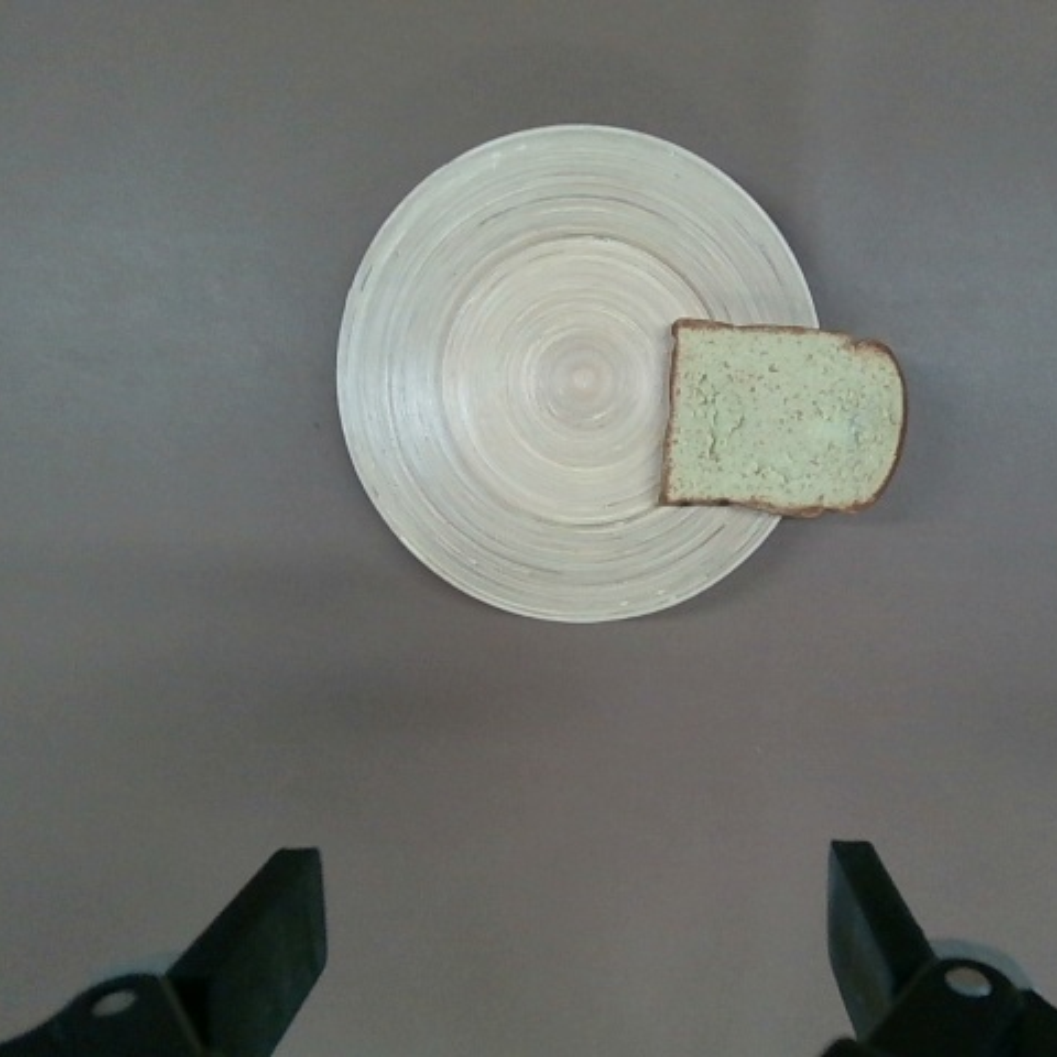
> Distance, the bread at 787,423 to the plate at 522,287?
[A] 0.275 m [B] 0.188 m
B
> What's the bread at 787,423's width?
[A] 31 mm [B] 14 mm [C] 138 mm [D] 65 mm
C
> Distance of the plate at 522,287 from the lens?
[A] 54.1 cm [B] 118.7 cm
A
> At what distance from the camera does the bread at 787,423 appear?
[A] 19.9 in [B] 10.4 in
A
